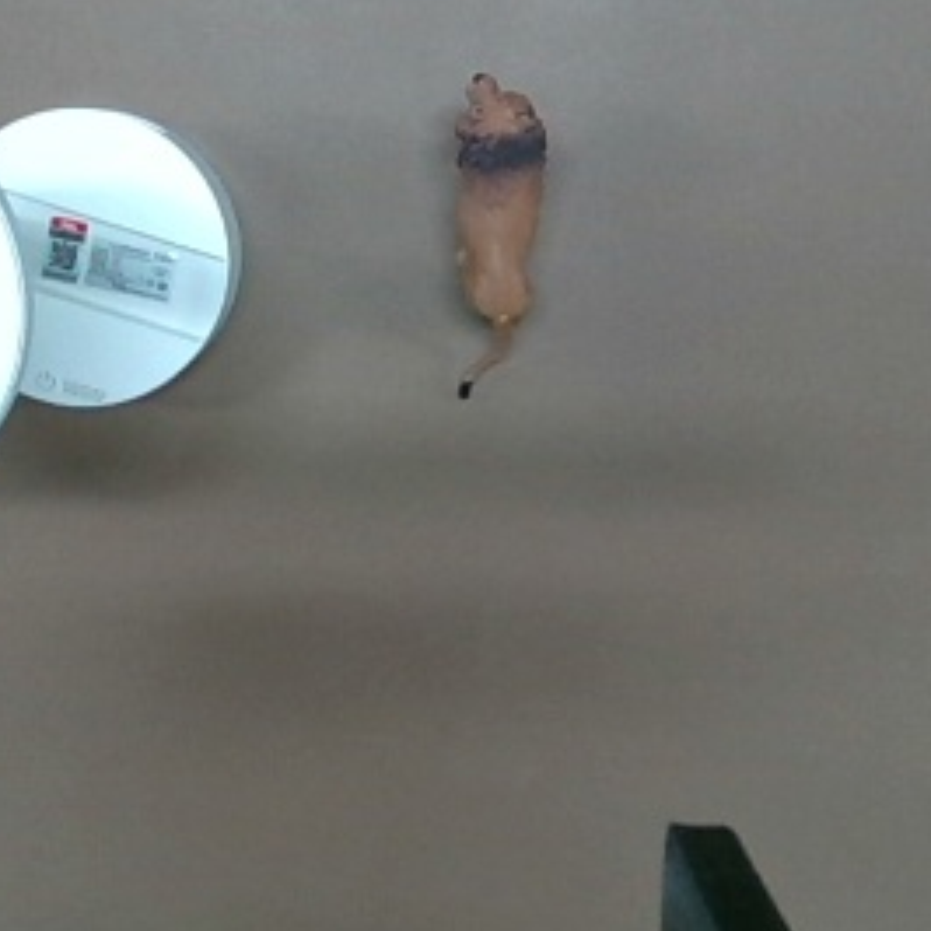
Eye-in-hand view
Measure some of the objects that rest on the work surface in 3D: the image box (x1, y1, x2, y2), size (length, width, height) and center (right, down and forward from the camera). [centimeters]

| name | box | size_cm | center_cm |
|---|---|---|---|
| brown toy animal | [455, 74, 546, 399] | [11.8, 3.0, 6.7] | [1.2, -8.7, 51.8] |

